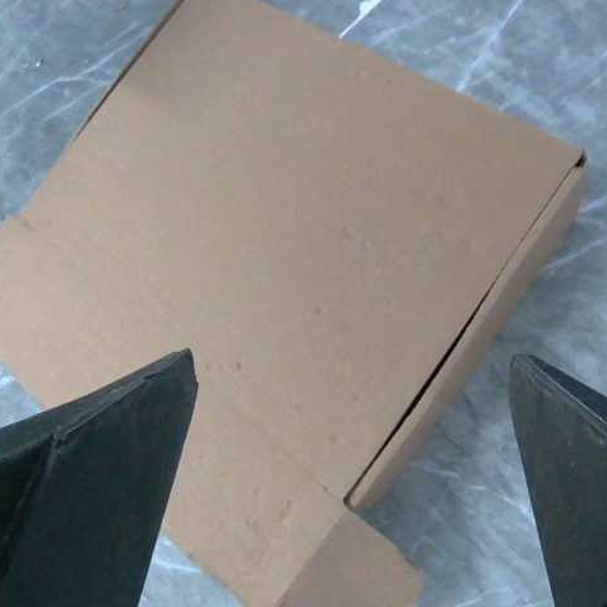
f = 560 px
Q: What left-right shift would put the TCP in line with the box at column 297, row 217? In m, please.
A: From here, 0.031 metres left.
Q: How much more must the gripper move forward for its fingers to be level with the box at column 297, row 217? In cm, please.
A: Around 12.1 centimetres to go.
